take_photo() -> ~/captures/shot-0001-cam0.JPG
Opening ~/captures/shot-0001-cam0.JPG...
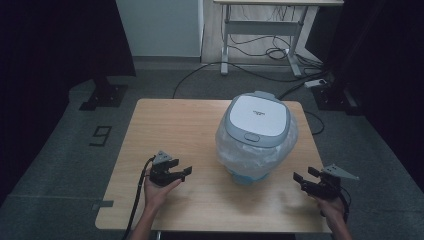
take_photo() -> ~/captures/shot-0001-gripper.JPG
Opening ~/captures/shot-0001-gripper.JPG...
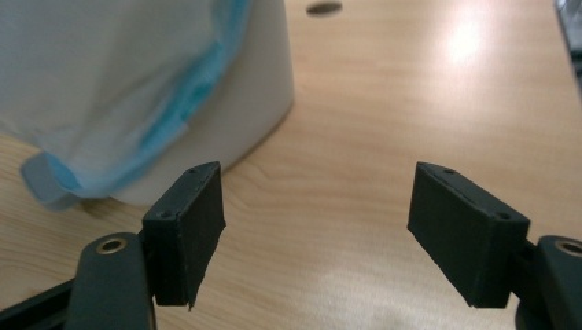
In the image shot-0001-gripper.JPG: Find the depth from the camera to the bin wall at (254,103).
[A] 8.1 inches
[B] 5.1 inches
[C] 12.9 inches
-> [A] 8.1 inches
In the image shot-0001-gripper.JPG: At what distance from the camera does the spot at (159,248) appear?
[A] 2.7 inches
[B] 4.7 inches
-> [A] 2.7 inches
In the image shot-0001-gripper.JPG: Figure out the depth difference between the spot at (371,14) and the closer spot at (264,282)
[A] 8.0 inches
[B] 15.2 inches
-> [A] 8.0 inches
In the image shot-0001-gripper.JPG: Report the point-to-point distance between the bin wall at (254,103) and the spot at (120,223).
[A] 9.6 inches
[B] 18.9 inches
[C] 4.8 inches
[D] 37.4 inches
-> [C] 4.8 inches
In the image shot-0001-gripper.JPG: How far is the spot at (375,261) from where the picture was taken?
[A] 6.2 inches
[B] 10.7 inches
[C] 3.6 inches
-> [A] 6.2 inches
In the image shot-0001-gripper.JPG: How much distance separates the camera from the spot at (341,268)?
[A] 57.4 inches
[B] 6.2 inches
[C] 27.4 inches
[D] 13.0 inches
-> [B] 6.2 inches
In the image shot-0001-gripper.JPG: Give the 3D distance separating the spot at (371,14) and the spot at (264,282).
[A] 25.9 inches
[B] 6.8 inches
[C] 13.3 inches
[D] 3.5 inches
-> [C] 13.3 inches
